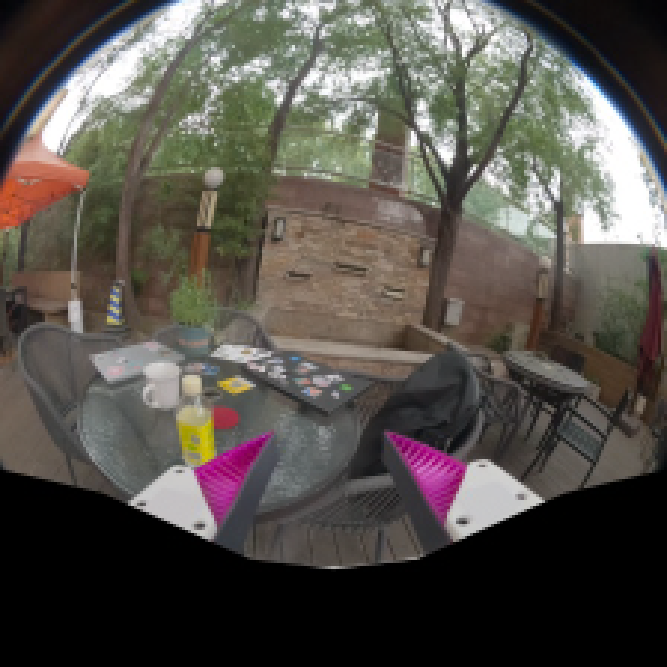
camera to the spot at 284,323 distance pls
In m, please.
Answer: 3.583 metres
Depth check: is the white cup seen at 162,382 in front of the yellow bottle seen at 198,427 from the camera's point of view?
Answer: nope
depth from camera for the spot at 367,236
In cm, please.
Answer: 347.1 centimetres
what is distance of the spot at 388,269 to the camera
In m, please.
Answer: 3.667 metres
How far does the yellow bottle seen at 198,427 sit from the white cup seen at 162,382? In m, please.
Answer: 0.218 metres
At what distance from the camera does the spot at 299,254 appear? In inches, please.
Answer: 132.4 inches
